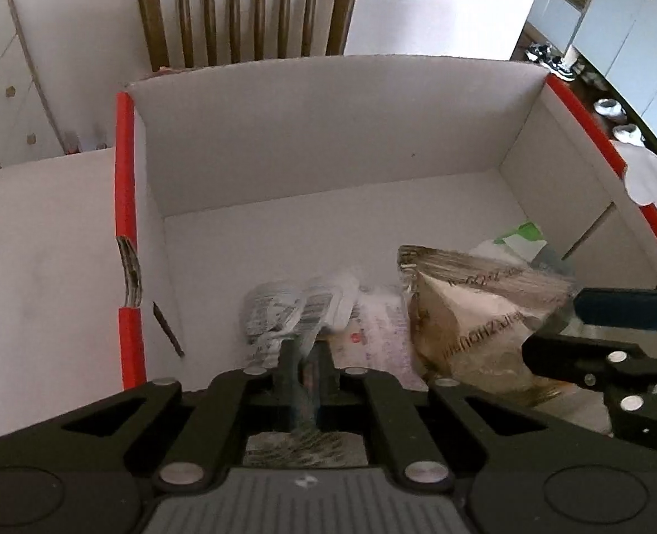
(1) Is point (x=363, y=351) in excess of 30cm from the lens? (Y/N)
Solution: N.
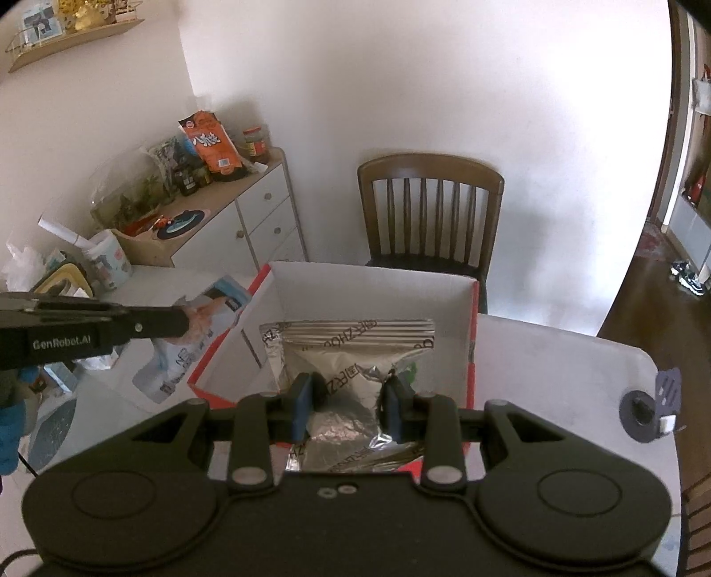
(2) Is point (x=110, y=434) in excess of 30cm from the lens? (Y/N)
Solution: Y.
